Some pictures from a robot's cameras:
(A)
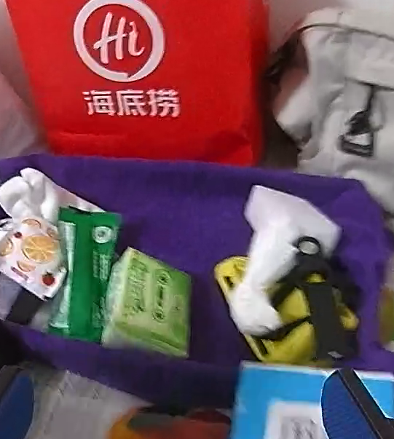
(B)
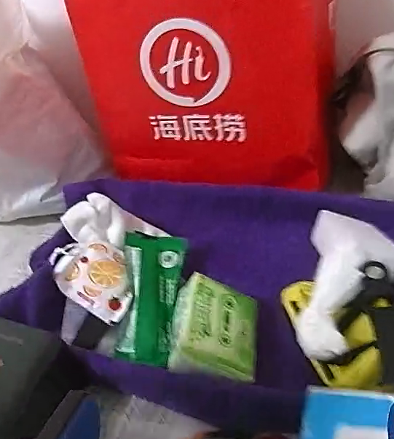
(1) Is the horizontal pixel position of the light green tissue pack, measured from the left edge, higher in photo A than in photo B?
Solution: no
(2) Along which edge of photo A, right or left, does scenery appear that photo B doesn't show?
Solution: right
